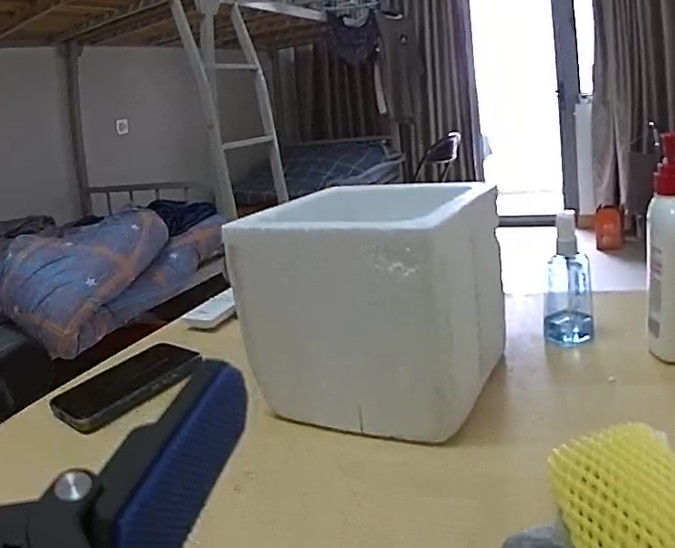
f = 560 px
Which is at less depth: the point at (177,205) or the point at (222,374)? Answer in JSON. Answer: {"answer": "point at (222,374)"}
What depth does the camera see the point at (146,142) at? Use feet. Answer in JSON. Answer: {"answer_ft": 9.9}
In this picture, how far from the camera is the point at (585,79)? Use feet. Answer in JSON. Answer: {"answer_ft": 11.0}
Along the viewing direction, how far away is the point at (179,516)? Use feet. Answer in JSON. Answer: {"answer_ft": 0.3}
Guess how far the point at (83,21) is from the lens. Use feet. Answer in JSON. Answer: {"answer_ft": 6.6}
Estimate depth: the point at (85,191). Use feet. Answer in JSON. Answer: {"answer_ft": 8.6}
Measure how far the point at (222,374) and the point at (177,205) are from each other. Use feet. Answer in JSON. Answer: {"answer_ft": 7.2}
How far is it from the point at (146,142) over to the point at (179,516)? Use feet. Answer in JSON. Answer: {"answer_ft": 10.6}
